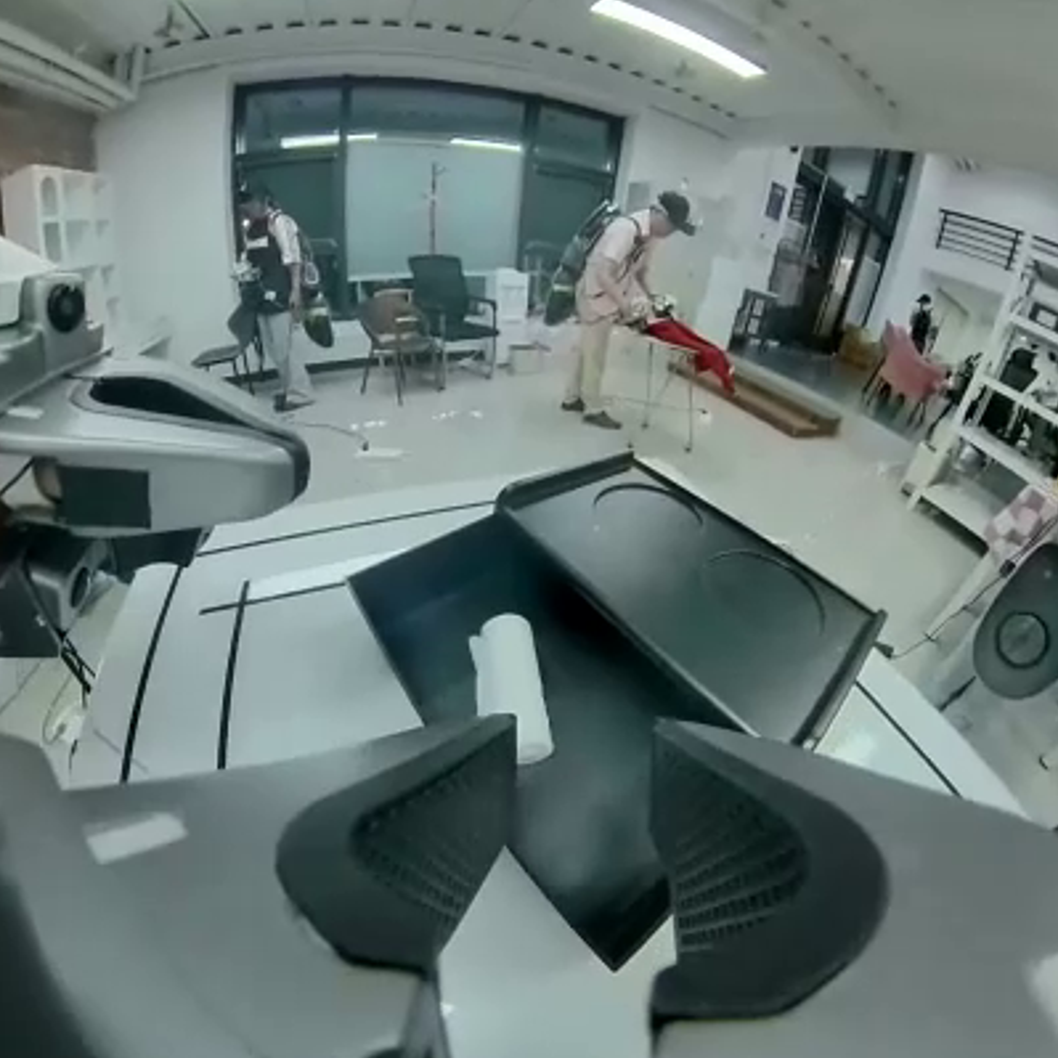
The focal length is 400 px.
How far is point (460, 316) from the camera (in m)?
2.963
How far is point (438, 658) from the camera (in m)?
0.242
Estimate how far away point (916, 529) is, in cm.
216.0
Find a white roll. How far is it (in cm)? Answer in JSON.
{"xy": [507, 688], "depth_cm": 21.6}
